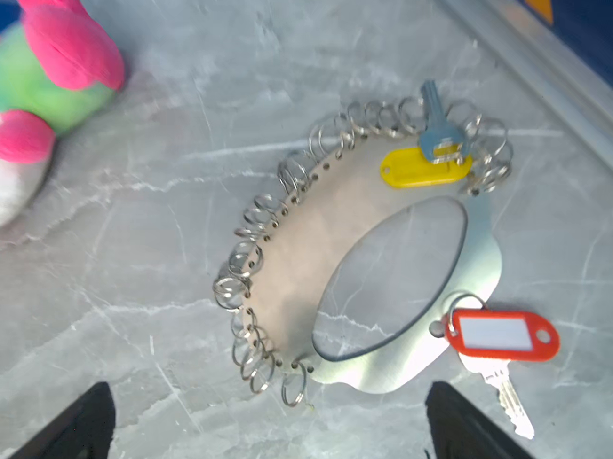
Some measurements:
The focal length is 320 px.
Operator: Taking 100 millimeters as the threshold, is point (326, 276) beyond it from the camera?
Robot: Yes
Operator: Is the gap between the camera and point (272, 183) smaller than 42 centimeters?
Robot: Yes
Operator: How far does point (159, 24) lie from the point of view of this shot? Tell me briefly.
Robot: Point (159, 24) lies at roughly 24.3 centimeters from the camera.
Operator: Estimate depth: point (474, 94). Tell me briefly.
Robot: The distance between the lens and point (474, 94) is 19.9 centimeters.
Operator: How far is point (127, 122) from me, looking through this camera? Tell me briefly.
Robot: Point (127, 122) lies at roughly 23.7 centimeters from the camera.
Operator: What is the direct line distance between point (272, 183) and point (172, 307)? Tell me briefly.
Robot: As the crow flies, point (272, 183) to point (172, 307) is 10.6 centimeters.
